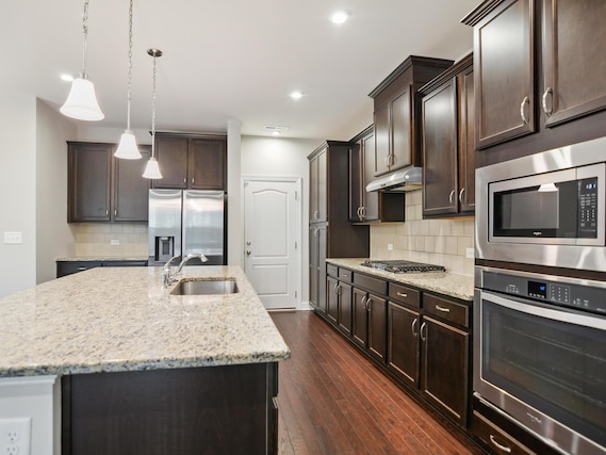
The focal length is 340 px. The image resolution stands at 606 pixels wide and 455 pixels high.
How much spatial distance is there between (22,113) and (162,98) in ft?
4.95

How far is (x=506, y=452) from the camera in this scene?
1.65 meters

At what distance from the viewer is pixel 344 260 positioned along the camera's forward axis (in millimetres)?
4287

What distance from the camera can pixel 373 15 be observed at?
2.32 meters

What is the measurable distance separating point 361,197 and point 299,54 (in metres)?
1.93

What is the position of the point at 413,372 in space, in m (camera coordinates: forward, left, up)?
(2.50, -0.80, -1.05)

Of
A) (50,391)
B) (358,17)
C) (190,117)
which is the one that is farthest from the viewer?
(190,117)

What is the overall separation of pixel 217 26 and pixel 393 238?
2807 millimetres

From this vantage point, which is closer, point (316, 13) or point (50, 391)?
point (50, 391)

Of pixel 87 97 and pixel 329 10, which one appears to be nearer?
pixel 87 97

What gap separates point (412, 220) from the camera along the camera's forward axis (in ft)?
12.0

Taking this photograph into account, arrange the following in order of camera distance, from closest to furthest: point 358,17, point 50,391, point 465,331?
1. point 50,391
2. point 465,331
3. point 358,17

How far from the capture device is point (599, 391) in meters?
1.27

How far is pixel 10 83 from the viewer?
130 inches

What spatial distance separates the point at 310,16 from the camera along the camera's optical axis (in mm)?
2321

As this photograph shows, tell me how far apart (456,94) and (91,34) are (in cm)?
271

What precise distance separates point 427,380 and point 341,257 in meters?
2.31

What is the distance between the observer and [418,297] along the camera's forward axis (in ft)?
8.04

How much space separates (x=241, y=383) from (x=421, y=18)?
99.2 inches

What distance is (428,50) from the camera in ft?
9.17

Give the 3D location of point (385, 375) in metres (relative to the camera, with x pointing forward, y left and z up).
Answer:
(2.98, -0.71, -1.29)

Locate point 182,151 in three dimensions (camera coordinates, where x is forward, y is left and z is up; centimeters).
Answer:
(455, 163, 102)
